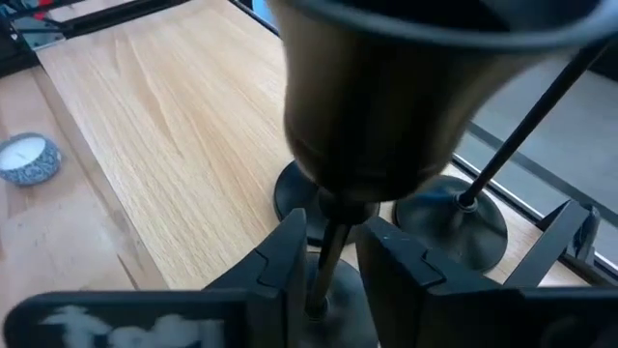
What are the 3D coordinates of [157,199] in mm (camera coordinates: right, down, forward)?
(-97, 17, 204)

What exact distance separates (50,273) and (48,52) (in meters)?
0.217

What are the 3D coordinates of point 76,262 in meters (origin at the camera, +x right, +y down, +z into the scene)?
(-0.240, 0.093, 0.324)

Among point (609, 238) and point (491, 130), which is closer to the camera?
point (609, 238)

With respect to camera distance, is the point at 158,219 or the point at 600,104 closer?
the point at 158,219

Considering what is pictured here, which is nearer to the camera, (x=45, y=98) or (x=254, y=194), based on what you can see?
(x=254, y=194)

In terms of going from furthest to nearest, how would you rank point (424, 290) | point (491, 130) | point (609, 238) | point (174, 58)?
point (491, 130) > point (609, 238) > point (174, 58) > point (424, 290)

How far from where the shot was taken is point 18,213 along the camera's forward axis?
1.165ft

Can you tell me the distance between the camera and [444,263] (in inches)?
2.69

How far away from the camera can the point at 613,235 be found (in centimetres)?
127.8

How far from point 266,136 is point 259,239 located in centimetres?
8.4

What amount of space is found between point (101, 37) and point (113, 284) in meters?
0.248

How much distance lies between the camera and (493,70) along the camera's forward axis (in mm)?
47

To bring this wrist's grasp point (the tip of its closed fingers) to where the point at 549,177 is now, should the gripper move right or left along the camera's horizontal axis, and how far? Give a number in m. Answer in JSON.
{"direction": "right", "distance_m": 1.117}

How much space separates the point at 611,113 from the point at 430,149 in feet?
7.680

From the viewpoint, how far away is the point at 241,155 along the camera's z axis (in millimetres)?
228

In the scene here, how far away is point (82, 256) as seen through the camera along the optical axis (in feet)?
1.076

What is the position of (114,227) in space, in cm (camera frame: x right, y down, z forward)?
(-21.5, 6.1, 34.8)

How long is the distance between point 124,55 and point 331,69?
1.022 ft

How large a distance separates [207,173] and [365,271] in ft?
0.503

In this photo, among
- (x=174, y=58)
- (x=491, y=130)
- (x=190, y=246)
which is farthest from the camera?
(x=491, y=130)

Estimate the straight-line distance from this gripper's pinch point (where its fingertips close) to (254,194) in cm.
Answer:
10.9

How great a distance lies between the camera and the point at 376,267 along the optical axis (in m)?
0.086

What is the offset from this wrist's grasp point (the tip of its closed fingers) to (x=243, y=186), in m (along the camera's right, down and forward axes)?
(-0.053, -0.010, 0.103)

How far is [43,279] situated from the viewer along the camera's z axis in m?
0.313

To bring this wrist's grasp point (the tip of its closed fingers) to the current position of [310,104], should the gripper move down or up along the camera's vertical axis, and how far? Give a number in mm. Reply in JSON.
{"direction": "up", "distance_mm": 33}

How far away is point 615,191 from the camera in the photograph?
140.1cm
